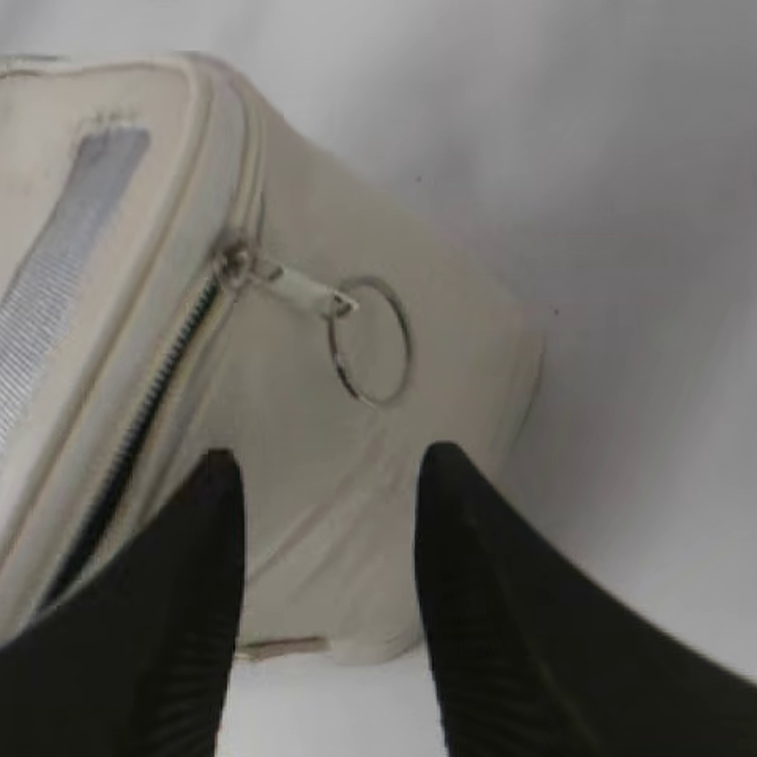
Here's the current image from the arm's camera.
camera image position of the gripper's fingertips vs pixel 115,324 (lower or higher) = lower
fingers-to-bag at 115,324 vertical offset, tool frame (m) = 0.02 up
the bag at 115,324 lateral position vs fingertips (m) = 0.04 left
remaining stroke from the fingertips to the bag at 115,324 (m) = 0.03
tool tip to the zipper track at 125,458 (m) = 0.05
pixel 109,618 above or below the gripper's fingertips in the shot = below
